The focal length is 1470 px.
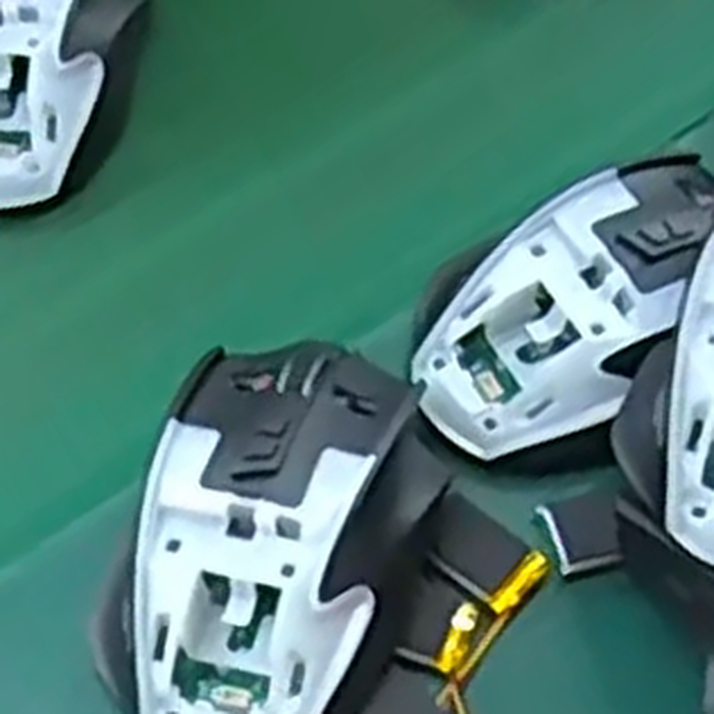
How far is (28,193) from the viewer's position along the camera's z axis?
0.453 meters

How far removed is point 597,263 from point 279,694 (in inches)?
5.71

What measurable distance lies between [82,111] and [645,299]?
184 millimetres

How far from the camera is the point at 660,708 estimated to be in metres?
0.367

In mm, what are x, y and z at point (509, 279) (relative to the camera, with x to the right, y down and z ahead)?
(41, -21, 399)

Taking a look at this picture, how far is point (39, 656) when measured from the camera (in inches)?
14.43

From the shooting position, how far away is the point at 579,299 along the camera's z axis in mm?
393

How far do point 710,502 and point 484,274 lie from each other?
0.321 ft

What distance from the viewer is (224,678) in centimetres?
34.8

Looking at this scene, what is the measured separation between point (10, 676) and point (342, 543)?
0.093 metres

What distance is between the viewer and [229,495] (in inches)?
13.71

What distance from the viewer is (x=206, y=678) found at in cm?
34.9

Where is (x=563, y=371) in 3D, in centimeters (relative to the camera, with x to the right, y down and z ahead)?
(5.5, 0.4, 38.9)

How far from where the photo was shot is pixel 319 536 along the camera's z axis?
34.2 centimetres

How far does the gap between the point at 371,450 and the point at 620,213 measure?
10.2 centimetres

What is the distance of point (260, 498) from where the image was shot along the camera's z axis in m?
0.346

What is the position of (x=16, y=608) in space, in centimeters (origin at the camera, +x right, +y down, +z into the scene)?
(-8.7, 6.5, 37.3)
